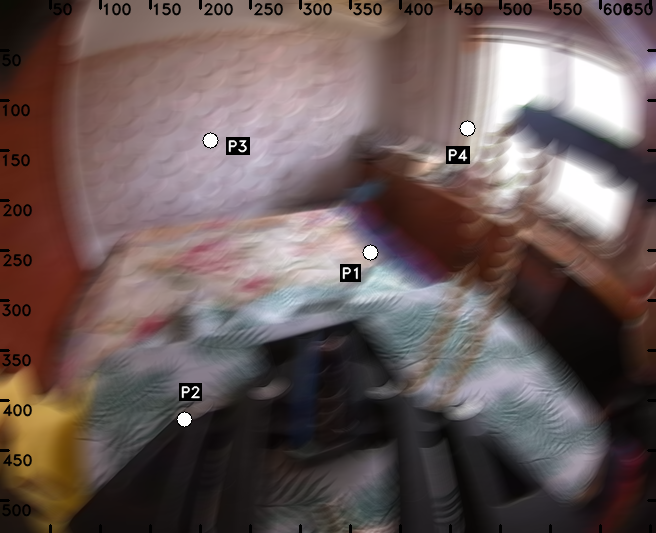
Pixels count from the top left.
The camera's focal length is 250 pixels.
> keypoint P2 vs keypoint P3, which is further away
keypoint P3
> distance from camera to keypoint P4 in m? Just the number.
1.47
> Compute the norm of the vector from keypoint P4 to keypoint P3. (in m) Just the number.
1.93
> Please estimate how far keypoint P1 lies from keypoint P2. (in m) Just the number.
1.09
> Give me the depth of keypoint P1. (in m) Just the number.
1.11
